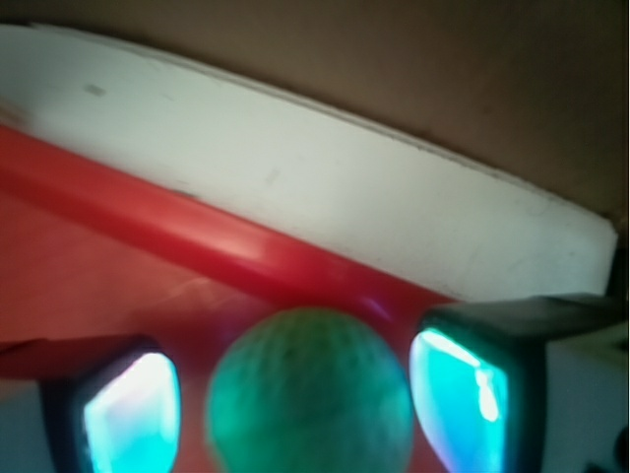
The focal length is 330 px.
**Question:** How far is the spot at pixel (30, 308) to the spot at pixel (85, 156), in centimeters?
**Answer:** 5.4 cm

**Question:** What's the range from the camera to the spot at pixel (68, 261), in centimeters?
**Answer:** 10.4 cm

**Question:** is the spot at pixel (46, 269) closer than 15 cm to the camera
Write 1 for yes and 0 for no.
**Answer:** 1

